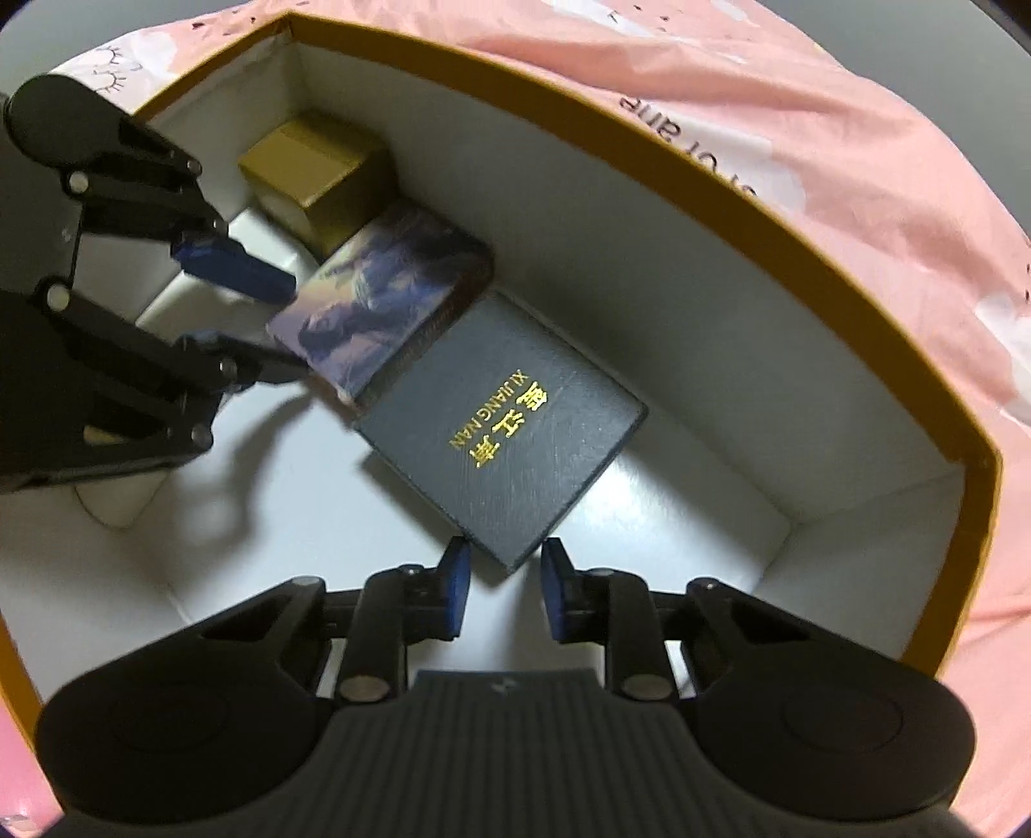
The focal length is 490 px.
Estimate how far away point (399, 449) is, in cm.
13.4
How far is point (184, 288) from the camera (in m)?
0.182
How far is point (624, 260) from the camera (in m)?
0.140
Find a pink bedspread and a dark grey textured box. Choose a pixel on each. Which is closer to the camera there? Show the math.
Pink bedspread: at (725, 80), depth: about 26.2 cm
Dark grey textured box: at (502, 423), depth: about 13.6 cm
Depths: 13.6 < 26.2
Closer: dark grey textured box
